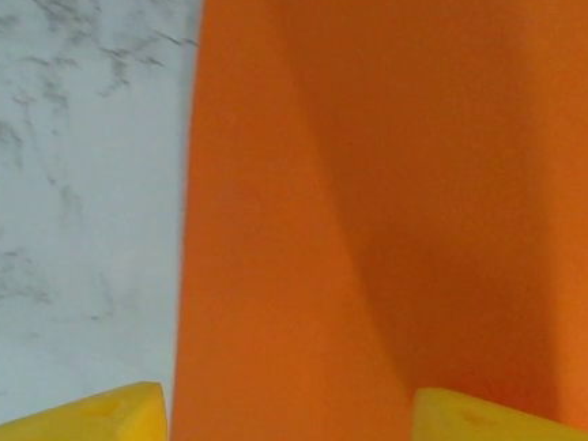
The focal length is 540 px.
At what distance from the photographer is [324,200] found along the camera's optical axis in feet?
0.366

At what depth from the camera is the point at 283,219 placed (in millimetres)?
118

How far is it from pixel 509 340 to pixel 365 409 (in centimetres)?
3.4

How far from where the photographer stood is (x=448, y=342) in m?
0.098

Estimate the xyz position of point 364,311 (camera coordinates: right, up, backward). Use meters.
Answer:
(0.014, -0.018, -0.109)

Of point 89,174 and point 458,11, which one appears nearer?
point 458,11

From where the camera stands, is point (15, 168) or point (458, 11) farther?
point (15, 168)

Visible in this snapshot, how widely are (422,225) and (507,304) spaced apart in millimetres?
20

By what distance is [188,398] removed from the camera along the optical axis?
144mm

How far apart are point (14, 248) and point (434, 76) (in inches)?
6.49

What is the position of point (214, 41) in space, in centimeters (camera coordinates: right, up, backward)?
(-1.9, 4.2, -12.6)

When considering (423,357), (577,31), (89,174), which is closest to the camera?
(577,31)

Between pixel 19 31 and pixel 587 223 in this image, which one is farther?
pixel 19 31

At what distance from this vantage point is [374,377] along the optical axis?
0.109 metres

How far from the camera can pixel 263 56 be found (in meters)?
0.117

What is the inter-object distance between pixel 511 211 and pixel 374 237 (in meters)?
0.026

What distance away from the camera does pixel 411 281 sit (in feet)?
0.334

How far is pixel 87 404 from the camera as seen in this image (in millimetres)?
82

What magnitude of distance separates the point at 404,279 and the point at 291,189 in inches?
1.23

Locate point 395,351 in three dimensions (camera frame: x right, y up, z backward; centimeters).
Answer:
(2.0, -2.6, -10.5)

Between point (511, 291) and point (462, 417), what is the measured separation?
24 millimetres

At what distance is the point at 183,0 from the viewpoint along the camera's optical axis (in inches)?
5.13

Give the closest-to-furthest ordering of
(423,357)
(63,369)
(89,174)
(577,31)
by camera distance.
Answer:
1. (577,31)
2. (423,357)
3. (89,174)
4. (63,369)
